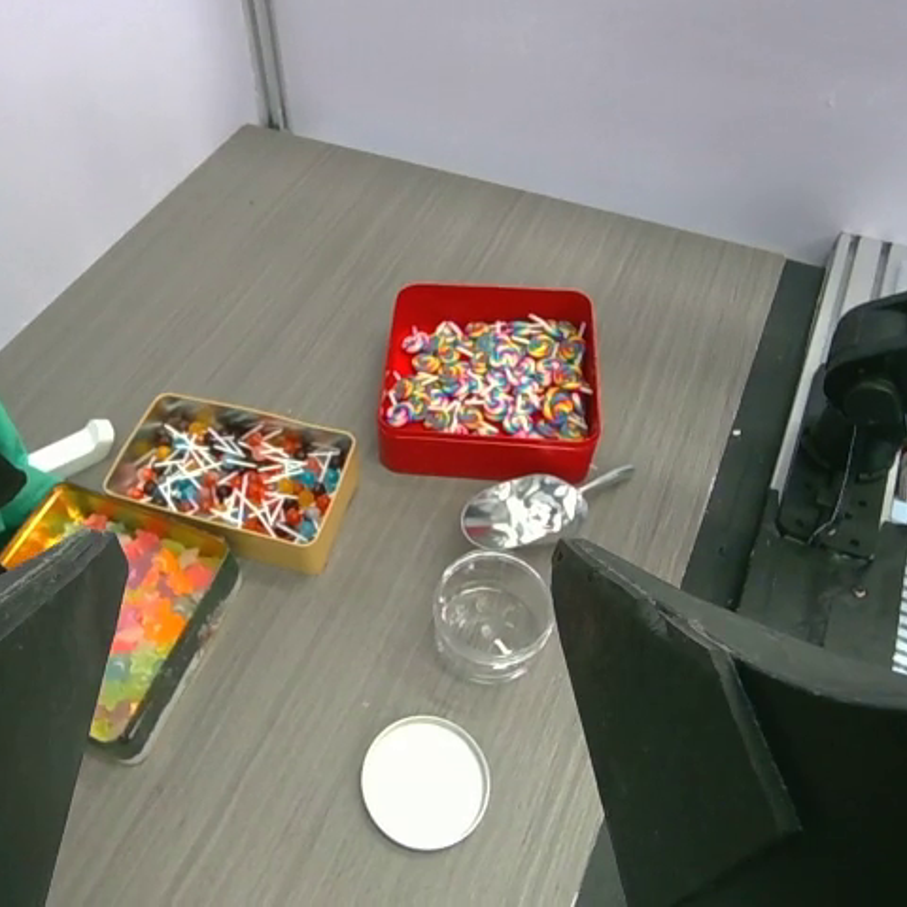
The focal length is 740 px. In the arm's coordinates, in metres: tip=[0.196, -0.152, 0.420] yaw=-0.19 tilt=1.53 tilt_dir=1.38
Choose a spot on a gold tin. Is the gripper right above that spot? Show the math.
Gold tin: at (295, 556)
Where the gripper would land: (399, 867)
Error right in the image ≈ -0.069 m
Error up in the image ≈ 0.216 m
Image right, in the arm's axes = (cos(yaw), sin(yaw)) = (cos(-0.19), sin(-0.19)) = (0.982, -0.189)
Image up, in the arm's axes = (-sin(yaw), cos(yaw)) = (0.189, 0.982)
Move = error right * image right + error up * image up = -0.069 * (0.982, -0.189) + 0.216 * (0.189, 0.982) = (-0.027, 0.225) m
Goal = tip + move = (0.196, -0.152) + (-0.027, 0.225) = (0.169, 0.073) m
Length of the move = sqrt((-0.027)^2 + 0.225^2) = 0.227 m
Lined up (within 0.02 m)? 0.227 >= 0.02, so no
